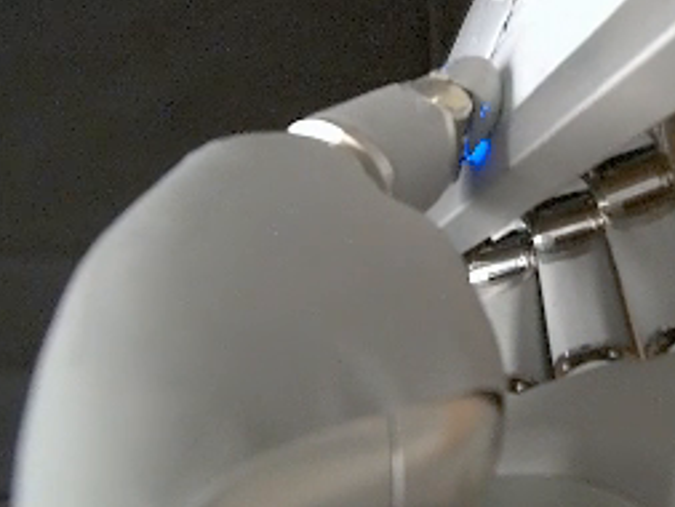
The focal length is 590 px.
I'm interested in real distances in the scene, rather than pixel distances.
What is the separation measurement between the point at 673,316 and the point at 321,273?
67 mm

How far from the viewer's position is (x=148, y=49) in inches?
26.23

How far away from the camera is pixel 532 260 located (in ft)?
0.37

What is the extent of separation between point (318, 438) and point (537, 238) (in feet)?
0.25

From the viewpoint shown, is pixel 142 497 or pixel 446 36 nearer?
pixel 142 497

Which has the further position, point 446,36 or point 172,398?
point 446,36

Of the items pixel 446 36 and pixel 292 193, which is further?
pixel 446 36

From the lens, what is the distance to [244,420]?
0.05 m

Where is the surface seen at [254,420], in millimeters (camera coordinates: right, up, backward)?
(-6, -11, -49)

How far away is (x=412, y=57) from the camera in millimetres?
690

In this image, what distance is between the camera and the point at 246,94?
654 mm

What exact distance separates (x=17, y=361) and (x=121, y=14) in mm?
333

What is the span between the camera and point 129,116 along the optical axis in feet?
2.08

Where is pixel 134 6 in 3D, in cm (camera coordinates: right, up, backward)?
(-20.1, 24.0, -68.7)

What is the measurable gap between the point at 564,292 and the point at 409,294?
6.0cm

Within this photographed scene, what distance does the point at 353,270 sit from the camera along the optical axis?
0.187ft

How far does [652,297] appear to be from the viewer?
0.09 metres

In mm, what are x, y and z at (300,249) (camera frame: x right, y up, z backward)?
(-3, 0, -57)

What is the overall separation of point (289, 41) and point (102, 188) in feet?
0.77

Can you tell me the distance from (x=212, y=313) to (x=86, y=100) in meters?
0.64

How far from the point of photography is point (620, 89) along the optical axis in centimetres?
7.3
